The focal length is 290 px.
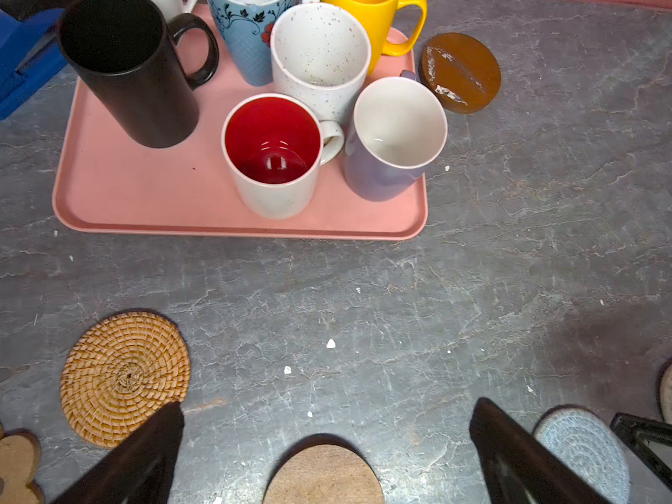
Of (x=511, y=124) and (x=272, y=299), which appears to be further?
(x=511, y=124)

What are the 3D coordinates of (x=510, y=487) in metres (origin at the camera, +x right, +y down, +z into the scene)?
(0.047, 0.060, 0.082)

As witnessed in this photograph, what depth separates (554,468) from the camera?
0.07 meters

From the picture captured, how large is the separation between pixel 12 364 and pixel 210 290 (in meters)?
0.17

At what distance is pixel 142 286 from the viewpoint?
284mm

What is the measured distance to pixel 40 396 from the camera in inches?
9.89

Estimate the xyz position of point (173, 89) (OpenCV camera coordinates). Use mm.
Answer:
(-150, -140, 265)

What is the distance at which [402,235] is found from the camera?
0.33 metres

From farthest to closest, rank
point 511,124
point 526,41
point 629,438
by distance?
point 526,41 → point 511,124 → point 629,438

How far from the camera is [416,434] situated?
0.964 ft

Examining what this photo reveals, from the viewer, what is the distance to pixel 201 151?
1.046 feet

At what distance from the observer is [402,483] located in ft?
0.93

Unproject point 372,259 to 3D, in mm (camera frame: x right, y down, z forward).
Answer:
(39, 7, 325)

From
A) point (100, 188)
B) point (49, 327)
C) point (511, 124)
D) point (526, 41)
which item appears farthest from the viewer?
point (526, 41)

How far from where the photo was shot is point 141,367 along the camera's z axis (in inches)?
10.41

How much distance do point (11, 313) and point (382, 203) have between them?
37.5 cm

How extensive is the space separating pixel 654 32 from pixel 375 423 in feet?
2.27

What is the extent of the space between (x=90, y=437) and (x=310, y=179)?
0.28 m

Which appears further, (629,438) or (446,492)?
(446,492)

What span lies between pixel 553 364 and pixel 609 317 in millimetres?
95

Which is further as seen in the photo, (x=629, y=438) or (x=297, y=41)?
(x=297, y=41)

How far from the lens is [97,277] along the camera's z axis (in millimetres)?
279

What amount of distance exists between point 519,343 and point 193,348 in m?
0.34
